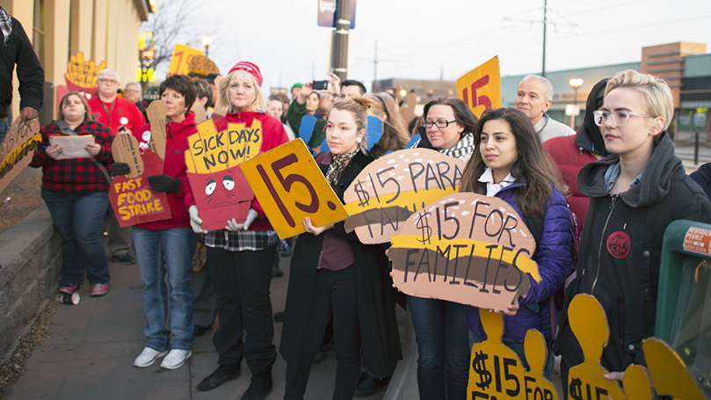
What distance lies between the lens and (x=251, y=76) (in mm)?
3211

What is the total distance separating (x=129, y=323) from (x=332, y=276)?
2.57m

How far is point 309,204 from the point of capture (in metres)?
2.56

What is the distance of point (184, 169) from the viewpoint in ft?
11.8

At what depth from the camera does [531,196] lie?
2.21 metres

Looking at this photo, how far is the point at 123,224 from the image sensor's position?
351 cm

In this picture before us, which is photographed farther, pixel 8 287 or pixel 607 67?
pixel 607 67

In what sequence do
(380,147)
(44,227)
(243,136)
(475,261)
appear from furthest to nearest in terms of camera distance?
(44,227) → (380,147) → (243,136) → (475,261)

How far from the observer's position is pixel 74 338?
404cm

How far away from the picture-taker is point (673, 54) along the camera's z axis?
3378 cm

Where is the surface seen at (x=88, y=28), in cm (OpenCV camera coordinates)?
(-680, -436, 1241)

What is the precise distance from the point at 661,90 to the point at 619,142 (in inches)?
9.3

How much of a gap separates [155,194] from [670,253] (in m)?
3.08

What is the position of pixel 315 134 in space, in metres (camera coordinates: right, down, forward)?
(-0.42, -0.69, 5.08)

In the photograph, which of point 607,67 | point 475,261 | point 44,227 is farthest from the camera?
point 607,67

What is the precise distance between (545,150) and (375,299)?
121cm

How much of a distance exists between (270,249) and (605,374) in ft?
6.80

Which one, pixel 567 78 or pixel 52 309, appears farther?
pixel 567 78

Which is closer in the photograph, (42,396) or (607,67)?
(42,396)

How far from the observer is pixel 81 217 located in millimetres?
4770

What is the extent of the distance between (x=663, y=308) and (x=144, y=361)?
335 cm

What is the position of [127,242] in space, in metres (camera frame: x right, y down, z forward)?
(-2.97, 0.55, 6.35)

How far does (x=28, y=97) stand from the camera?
11.7 feet
